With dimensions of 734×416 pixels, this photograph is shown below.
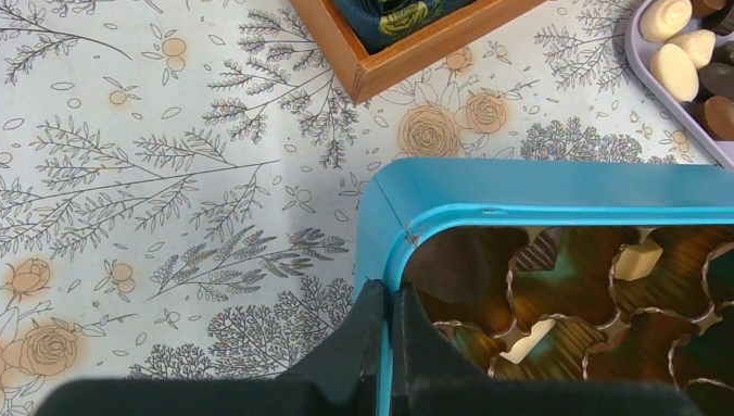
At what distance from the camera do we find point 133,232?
26.1 centimetres

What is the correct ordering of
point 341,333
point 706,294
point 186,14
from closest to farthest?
point 341,333
point 706,294
point 186,14

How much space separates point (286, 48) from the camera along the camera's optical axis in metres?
0.28

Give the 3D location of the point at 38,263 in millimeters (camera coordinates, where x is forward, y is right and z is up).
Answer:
(253, -172, -29)

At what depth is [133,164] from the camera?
10.47 inches

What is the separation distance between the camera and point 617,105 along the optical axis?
0.31 m

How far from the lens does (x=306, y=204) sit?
27.3 cm

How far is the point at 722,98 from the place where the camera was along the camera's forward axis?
0.29 metres

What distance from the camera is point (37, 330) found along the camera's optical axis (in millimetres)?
248

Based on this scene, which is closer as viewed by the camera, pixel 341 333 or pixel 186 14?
pixel 341 333

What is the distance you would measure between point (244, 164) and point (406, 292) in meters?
0.17

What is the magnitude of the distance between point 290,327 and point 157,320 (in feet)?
0.23

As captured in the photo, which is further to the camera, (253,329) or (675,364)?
(253,329)

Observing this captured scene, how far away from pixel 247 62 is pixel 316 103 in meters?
0.05

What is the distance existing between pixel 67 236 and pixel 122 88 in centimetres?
8.6

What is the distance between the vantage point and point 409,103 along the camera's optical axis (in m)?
0.29

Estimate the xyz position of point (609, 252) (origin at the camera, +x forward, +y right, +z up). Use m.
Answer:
(0.204, 0.110, -0.020)

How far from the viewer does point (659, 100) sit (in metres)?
0.31

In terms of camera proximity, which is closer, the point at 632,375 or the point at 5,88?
the point at 632,375

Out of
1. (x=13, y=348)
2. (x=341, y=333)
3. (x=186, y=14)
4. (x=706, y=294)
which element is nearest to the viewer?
(x=341, y=333)

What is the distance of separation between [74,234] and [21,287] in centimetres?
3.7

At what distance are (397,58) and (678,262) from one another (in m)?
0.17

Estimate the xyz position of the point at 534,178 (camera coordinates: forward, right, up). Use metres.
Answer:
(0.169, 0.062, 0.011)
